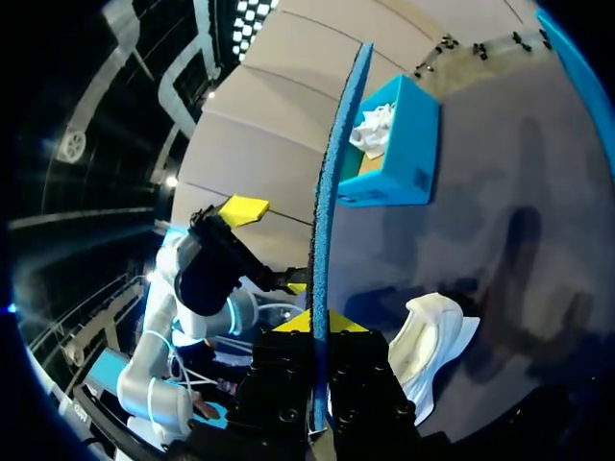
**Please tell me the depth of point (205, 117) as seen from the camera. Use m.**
Roughly 1.376 metres.

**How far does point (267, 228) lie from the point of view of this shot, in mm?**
Roughly 1833 millimetres.

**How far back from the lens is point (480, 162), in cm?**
Roughly 27.3 centimetres.

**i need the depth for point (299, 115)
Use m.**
Roughly 1.680 metres.

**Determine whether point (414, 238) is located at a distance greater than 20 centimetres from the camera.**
Yep.

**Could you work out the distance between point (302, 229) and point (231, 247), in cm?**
Roughly 170.8 centimetres.

